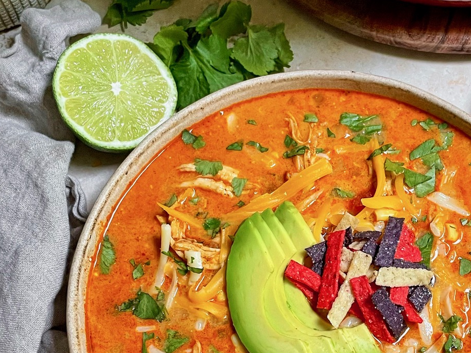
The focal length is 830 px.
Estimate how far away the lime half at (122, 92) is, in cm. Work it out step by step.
Edges: (52, 91), (176, 91)
Real size ≈ 5.3 cm
Apparent size = 176 - 52 = 124 px
Depth = focal length × real size / apparent size = 830 × 5.3 / 124 = 35.5 cm
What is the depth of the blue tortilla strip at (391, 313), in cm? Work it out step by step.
Edges: (377, 288), (404, 332)
Real size ≈ 2.0 cm
Apparent size = √((404 - 377)² + (332 - 288)²) = 52 px
Depth = focal length × real size / apparent size = 830 × 2.0 / 52 = 31.9 cm
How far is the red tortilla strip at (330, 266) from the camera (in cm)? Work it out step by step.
Edges: (338, 230), (325, 310)
Real size ≈ 3.2 cm
Apparent size = √((338 - 325)² + (310 - 230)²) = 81 px
Depth = focal length × real size / apparent size = 830 × 3.2 / 81 = 32.8 cm
